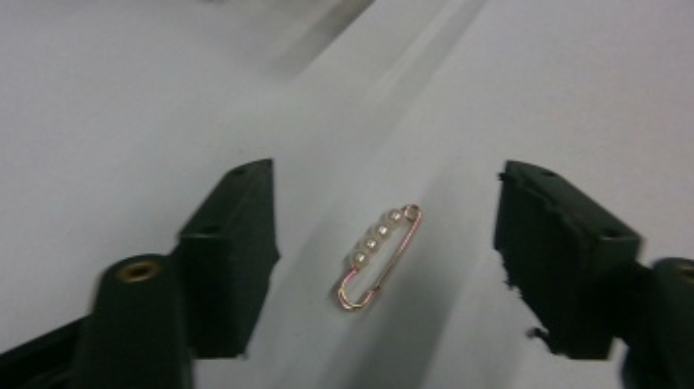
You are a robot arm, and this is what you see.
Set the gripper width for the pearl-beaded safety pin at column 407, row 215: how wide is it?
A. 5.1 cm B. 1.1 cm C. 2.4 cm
B.
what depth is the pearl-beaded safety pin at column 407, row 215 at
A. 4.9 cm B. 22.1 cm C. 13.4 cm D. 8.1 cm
C.
